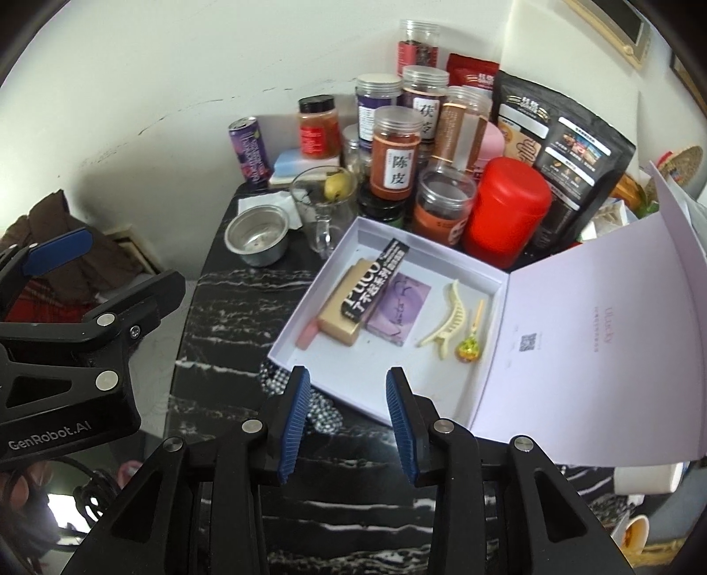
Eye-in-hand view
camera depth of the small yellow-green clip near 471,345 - 30 cm
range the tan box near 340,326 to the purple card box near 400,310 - 8 cm
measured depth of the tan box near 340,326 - 30 cm
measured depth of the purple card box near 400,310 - 33 cm
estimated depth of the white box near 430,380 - 31 cm
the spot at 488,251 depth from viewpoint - 35 cm
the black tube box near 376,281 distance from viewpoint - 31 cm
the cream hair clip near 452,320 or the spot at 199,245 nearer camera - the cream hair clip near 452,320
